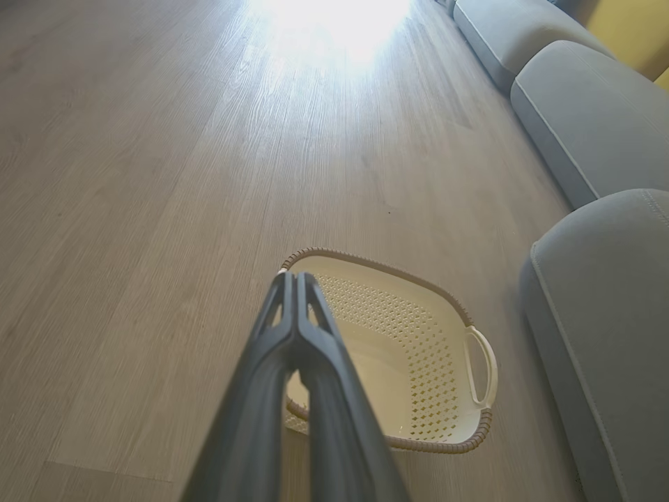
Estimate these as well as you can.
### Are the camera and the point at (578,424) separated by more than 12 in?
yes

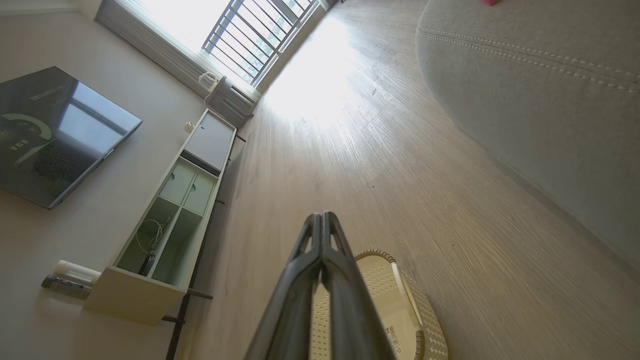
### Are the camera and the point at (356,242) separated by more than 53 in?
no

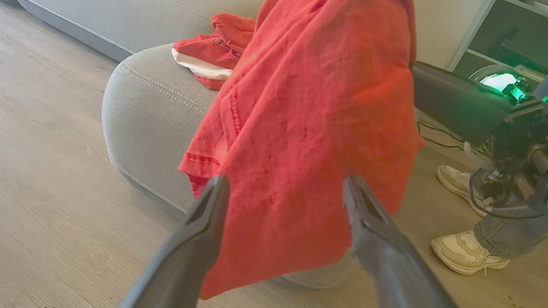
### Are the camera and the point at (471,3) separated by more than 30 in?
yes

